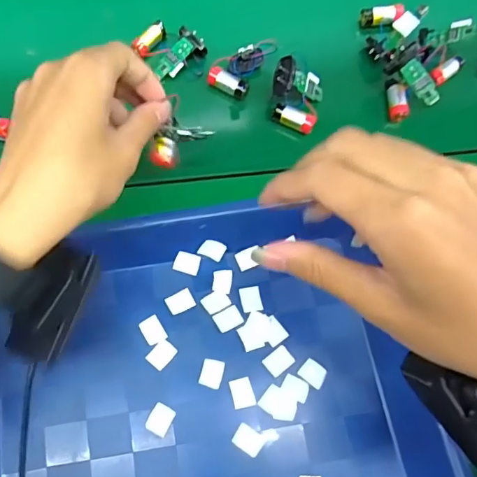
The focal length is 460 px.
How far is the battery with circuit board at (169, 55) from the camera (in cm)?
42.5
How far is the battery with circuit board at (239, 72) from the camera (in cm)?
41.7
